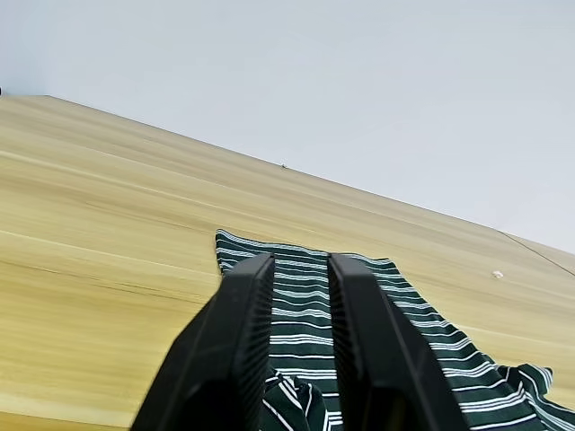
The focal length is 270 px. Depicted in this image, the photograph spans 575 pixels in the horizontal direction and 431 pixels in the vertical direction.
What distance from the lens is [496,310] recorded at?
44.8 centimetres

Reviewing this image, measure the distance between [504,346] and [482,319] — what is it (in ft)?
0.159

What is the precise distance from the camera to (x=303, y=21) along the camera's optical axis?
63.3 cm

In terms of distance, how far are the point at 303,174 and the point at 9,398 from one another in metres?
0.724

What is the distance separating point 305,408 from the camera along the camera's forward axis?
196 mm

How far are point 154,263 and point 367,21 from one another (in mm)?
720

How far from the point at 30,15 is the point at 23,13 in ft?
0.056

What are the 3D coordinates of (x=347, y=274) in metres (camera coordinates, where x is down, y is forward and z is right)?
(0.012, 0.076, 0.016)

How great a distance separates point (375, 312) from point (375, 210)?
0.680m

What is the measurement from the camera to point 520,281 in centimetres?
60.6

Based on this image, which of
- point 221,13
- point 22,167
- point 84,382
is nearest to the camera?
point 84,382

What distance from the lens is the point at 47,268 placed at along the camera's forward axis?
0.755ft

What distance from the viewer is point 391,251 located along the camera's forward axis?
0.518 m

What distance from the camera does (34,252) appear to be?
9.44 inches

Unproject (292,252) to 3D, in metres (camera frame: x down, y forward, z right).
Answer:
(0.030, 0.390, 0.001)

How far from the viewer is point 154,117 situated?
72.1 centimetres

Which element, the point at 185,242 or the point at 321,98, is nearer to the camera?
the point at 185,242

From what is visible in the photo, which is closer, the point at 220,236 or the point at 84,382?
the point at 84,382

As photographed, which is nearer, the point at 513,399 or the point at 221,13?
the point at 513,399

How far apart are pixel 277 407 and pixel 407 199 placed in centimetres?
83.5

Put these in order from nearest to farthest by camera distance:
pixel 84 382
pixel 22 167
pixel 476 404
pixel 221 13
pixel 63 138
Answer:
pixel 84 382 < pixel 476 404 < pixel 22 167 < pixel 63 138 < pixel 221 13

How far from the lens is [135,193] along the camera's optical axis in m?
0.390

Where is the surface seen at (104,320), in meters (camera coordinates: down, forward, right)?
(0.068, 0.210, -0.144)
